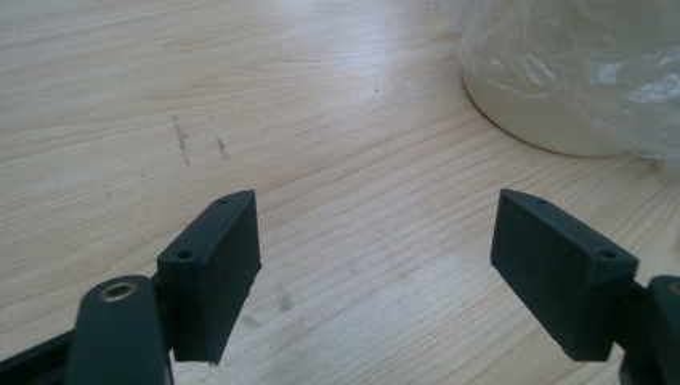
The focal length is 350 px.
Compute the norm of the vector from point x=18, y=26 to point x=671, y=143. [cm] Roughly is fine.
About 44 centimeters.
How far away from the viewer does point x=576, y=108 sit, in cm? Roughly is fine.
Around 18 centimeters.
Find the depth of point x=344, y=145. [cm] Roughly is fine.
Point x=344, y=145 sits about 21 centimeters away.
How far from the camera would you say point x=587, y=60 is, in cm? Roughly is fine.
About 16 centimeters from the camera.
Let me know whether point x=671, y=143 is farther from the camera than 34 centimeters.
no
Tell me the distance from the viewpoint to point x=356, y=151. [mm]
Depth: 209 millimeters.
